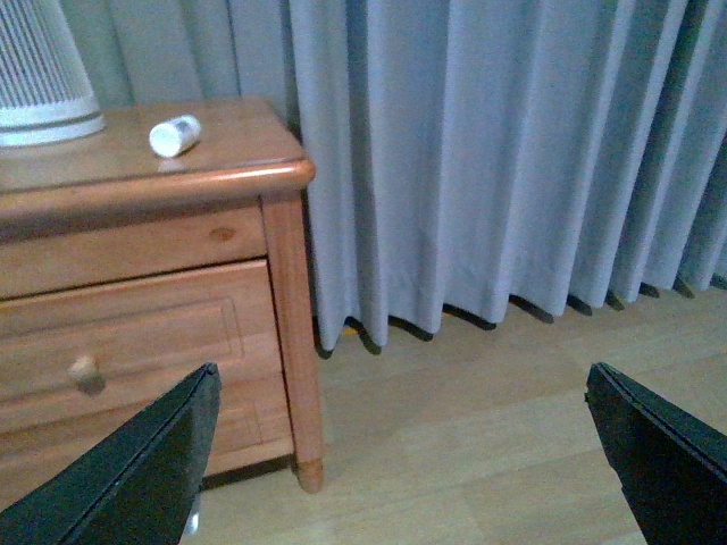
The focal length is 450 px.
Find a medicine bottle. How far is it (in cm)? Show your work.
Pixel: (176, 135)
Opposite edges: (168, 121), (183, 151)
Size in pixels = sqrt((183 - 168)^2 + (151 - 121)^2) = 34 px
Actual size: about 3.0 cm
Distance = focal length * actual size / size in pixels = 450 * 3.0 / 34 = 39.7 cm
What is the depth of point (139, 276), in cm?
43.1
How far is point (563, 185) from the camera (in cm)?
86.2
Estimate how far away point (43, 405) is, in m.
0.454
